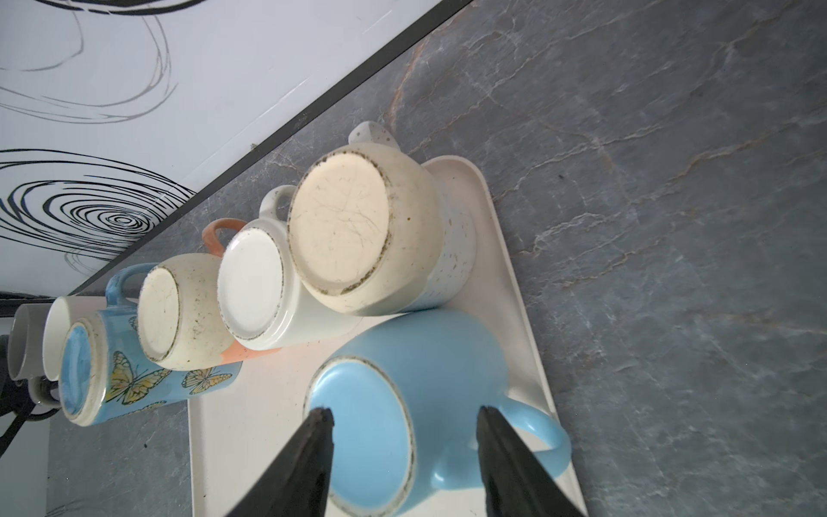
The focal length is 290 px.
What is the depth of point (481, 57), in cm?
21.5
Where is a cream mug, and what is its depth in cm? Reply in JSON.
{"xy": [383, 239], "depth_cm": 12.5}
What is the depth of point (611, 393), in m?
0.159
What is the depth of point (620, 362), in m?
0.159
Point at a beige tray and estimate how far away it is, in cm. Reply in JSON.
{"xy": [245, 418], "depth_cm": 29.7}
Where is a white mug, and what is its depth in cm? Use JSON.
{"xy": [274, 315], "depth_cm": 17.3}
